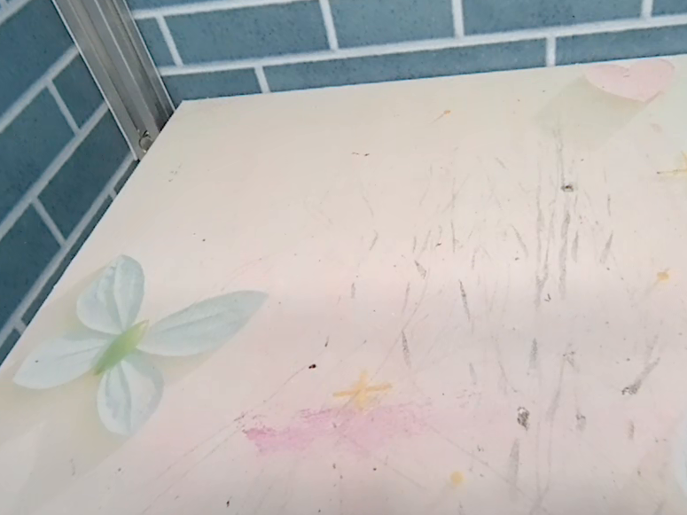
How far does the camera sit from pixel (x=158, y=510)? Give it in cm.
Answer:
22.9 cm
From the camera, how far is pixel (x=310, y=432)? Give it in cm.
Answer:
23.6 cm
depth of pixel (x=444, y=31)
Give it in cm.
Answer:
42.2 cm
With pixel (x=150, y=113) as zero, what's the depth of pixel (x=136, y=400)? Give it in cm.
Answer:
-21.9 cm
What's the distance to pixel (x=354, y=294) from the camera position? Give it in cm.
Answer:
28.6 cm
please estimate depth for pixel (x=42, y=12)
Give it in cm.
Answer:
44.1 cm
